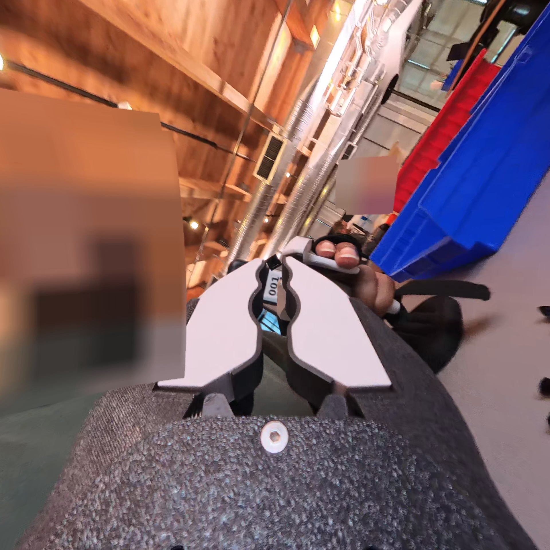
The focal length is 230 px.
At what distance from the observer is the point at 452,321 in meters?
0.236

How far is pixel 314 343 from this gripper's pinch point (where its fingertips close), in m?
0.076

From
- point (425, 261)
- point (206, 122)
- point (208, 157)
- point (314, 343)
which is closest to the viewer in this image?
point (314, 343)

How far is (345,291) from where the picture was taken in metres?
0.212

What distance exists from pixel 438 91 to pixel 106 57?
6.001 meters

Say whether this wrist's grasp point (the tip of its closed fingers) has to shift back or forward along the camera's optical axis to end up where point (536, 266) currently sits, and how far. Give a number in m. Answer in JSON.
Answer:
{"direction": "forward", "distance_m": 0.051}

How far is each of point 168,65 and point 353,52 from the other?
12.966 ft

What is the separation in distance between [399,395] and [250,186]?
5037mm

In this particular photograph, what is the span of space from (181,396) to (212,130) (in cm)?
392.8

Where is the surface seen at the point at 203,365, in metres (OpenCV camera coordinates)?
(-0.021, 0.027, 0.069)

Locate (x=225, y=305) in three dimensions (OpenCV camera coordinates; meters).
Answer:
(-0.020, 0.012, 0.092)

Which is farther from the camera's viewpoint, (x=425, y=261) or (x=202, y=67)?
(x=202, y=67)

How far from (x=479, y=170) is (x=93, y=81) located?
9.508 ft

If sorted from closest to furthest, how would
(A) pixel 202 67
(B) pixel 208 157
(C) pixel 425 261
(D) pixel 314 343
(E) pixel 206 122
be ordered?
(D) pixel 314 343, (C) pixel 425 261, (A) pixel 202 67, (E) pixel 206 122, (B) pixel 208 157

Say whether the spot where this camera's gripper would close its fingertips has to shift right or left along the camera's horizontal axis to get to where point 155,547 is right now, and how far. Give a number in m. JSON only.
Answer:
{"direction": "left", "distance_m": 0.019}

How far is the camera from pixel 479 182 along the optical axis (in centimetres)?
27.5

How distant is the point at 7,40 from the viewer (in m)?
1.518

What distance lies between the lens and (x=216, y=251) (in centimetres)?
478.3

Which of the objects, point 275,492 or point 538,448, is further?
point 538,448

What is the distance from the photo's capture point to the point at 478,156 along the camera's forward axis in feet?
0.917

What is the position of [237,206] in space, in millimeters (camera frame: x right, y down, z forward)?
(-768, -1409, 4777)

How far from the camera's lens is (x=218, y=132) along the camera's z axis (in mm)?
3396

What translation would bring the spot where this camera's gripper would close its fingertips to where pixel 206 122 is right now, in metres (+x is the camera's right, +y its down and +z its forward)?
(-0.932, -2.068, 2.990)

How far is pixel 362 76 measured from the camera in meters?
4.784

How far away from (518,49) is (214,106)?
342.9 cm

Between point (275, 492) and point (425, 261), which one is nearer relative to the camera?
point (275, 492)

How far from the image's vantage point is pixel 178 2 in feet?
6.994
